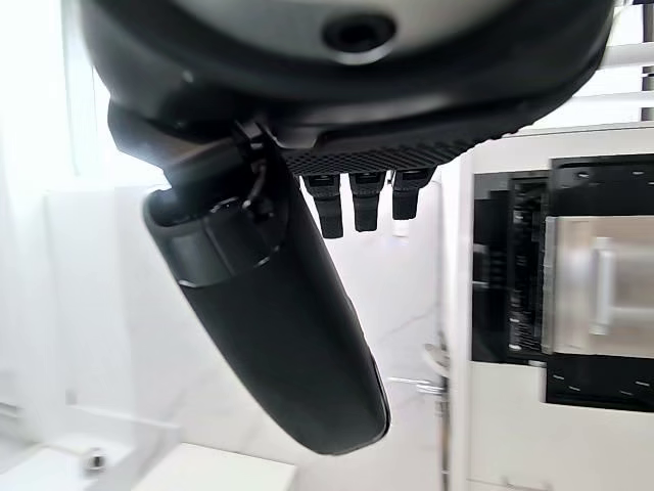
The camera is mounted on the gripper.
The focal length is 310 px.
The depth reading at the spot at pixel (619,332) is 22.4 inches.
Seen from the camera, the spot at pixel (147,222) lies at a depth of 2.4 inches.
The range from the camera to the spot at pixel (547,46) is 1.8 inches.
